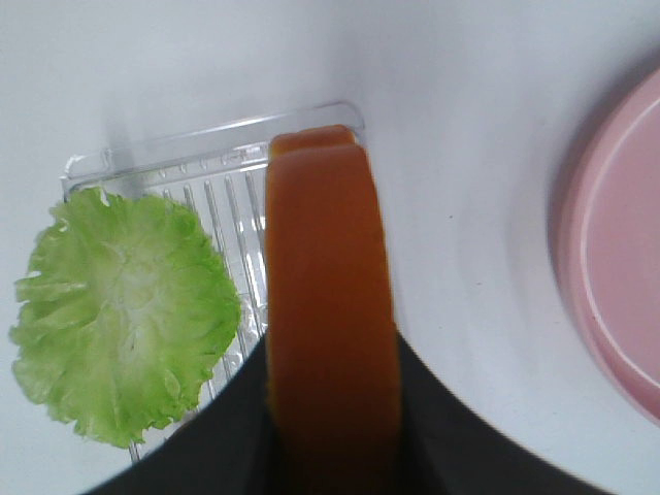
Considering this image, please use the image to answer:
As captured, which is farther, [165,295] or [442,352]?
[442,352]

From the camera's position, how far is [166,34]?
0.259 m

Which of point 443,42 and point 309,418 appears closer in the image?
point 309,418

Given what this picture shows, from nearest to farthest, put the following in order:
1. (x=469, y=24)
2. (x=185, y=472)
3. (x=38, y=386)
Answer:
(x=185, y=472), (x=38, y=386), (x=469, y=24)

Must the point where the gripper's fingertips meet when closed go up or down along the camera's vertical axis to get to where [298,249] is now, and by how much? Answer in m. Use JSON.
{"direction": "up", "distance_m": 0.028}

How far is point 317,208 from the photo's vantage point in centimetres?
7.8

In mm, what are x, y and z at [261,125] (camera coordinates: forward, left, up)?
(265, 35, 52)

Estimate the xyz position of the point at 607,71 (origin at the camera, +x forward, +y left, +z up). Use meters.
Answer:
(0.260, -0.141, 0.077)

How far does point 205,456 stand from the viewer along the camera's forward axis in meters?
0.067

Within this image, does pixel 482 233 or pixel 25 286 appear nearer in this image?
pixel 25 286

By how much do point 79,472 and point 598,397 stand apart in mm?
291

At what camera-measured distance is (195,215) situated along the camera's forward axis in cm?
27.1

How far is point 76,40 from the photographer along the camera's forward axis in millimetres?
258

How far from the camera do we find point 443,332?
27.9 cm

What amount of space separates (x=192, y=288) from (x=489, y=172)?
0.167 m

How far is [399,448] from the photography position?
3.00 inches

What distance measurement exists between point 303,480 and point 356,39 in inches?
8.94

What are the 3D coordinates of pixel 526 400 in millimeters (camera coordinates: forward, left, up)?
(284, -110, -97)

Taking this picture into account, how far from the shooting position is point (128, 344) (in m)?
0.238

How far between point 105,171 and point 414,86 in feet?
0.504

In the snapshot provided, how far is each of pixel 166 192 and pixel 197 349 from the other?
0.084 meters

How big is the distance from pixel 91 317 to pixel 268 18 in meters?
0.165

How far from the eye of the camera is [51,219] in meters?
0.271

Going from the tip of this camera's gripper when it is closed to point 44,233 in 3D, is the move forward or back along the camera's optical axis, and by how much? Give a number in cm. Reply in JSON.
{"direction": "forward", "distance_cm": 8.4}

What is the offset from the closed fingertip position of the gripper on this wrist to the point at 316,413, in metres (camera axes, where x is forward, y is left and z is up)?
(-0.049, 0.002, 0.005)

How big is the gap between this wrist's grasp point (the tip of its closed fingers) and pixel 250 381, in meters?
0.034

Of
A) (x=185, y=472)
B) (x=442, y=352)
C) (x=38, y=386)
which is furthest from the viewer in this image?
(x=442, y=352)
